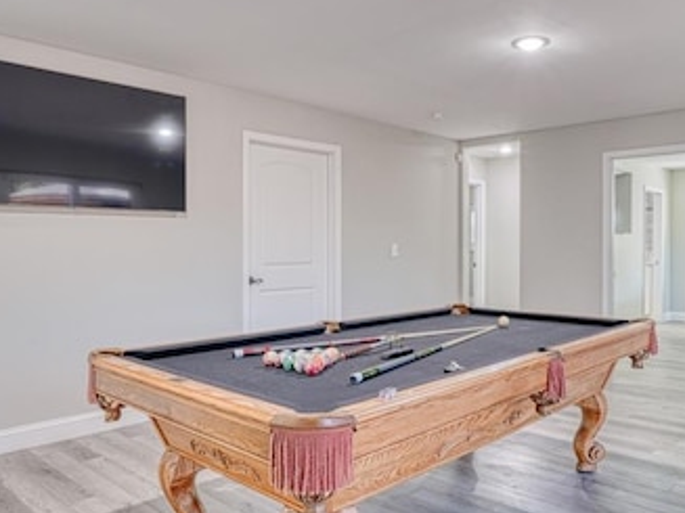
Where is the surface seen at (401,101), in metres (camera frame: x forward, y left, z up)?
(4.70, -0.49, 1.24)

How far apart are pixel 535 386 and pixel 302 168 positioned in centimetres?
320

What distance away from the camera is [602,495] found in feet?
8.70

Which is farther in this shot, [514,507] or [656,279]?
[656,279]

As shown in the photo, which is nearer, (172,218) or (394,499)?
(394,499)

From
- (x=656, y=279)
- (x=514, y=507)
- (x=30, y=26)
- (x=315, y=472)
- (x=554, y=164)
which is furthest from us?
(x=656, y=279)

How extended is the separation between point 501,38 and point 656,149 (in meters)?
2.52

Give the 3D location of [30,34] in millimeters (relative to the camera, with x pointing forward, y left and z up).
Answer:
(3393, 1688, 1220)

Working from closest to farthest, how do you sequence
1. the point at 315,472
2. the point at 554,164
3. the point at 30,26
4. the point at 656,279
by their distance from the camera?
the point at 315,472 < the point at 30,26 < the point at 554,164 < the point at 656,279

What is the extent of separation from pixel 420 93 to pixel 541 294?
2.50m

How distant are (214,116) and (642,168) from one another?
5805mm

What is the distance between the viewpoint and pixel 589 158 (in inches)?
210

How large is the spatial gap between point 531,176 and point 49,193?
4240mm

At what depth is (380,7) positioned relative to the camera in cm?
283

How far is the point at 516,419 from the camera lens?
7.11 feet

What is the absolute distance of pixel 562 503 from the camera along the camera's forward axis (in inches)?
102

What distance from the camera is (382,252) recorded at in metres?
5.60

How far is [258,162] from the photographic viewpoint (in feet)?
15.2

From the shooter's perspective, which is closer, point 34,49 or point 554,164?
point 34,49

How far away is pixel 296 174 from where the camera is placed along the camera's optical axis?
487 cm

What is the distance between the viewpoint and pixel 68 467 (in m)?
3.24

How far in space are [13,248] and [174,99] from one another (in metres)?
1.37

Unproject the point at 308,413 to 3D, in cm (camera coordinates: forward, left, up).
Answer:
(157, 8, -41)
